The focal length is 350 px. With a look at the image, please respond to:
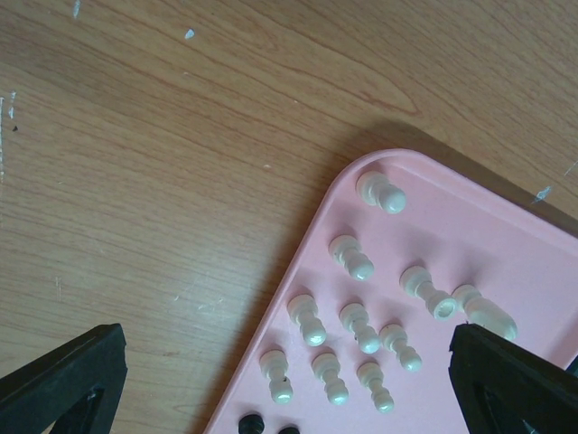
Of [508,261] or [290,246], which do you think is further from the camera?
[508,261]

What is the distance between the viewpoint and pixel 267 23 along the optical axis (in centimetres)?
14.3

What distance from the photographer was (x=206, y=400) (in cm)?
20.6

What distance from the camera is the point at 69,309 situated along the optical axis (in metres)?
0.169

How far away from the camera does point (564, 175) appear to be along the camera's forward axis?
201 mm

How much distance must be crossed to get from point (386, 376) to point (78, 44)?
240 mm

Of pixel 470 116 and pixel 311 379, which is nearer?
pixel 470 116

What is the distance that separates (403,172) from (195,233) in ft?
0.349

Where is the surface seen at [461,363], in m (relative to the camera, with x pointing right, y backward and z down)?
(0.045, -0.089, 0.037)

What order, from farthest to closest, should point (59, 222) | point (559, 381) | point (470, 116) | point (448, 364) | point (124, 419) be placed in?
point (448, 364) → point (124, 419) → point (470, 116) → point (59, 222) → point (559, 381)

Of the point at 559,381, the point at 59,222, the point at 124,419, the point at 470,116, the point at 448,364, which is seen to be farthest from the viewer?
the point at 448,364

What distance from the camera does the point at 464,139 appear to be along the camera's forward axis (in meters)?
0.180

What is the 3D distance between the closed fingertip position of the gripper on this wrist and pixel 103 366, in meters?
0.046

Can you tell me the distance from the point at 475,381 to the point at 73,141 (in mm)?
162

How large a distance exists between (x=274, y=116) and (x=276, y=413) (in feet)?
0.580

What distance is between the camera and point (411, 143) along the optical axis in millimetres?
175

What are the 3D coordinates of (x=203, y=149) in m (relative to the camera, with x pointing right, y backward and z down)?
(-0.036, -0.156, -0.031)

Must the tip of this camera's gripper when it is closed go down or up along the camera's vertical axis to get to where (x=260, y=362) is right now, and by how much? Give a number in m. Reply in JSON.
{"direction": "down", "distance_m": 0.046}

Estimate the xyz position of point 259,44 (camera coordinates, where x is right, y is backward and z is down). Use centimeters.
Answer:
(-1.1, -14.6, -7.2)

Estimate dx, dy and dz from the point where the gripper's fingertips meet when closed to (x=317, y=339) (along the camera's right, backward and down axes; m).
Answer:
(0.014, -0.073, 0.023)

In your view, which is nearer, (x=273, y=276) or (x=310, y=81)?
(x=310, y=81)

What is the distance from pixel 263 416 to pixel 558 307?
209mm

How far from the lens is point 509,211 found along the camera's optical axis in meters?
0.191

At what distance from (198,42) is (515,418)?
0.513ft

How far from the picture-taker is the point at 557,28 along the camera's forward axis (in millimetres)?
169

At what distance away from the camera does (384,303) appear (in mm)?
204

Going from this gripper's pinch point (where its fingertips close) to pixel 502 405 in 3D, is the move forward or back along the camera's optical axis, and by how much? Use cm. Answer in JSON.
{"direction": "back", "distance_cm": 1.7}
